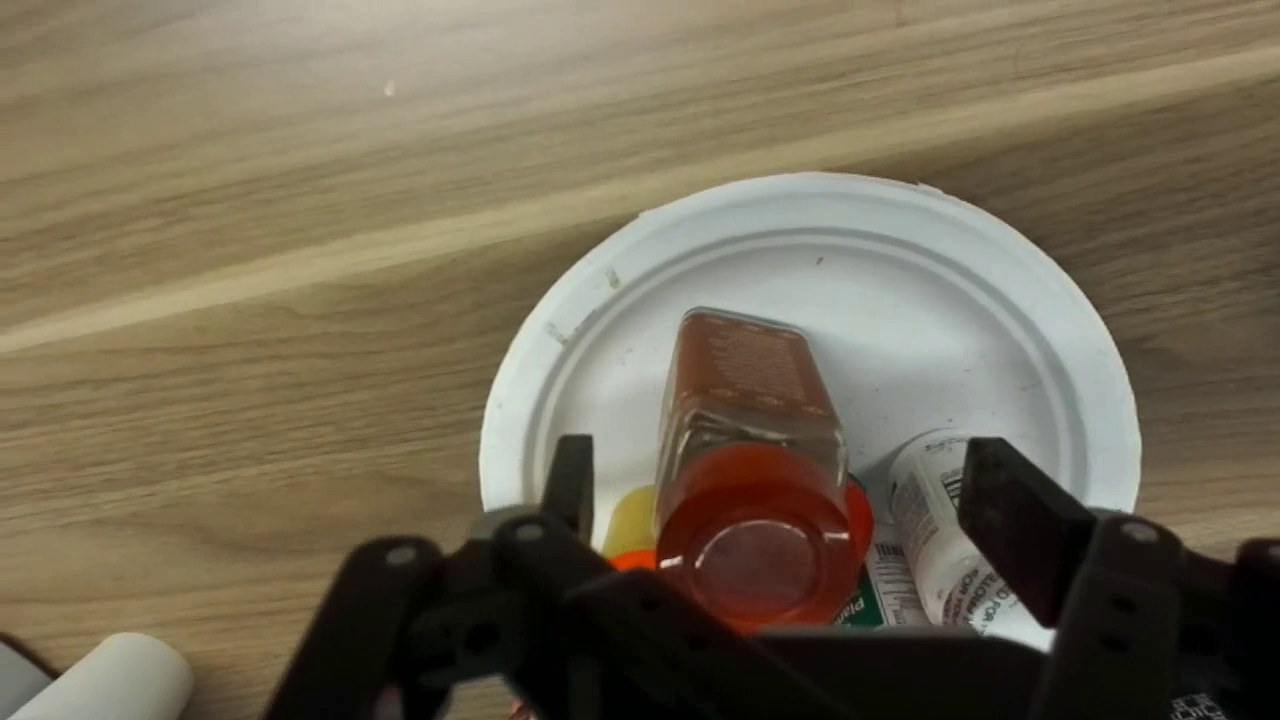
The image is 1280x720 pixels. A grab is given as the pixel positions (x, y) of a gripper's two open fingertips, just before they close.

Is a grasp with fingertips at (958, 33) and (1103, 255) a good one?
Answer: No

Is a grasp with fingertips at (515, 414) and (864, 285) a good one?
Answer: No

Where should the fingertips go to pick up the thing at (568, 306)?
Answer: [[595, 530], [931, 419]]

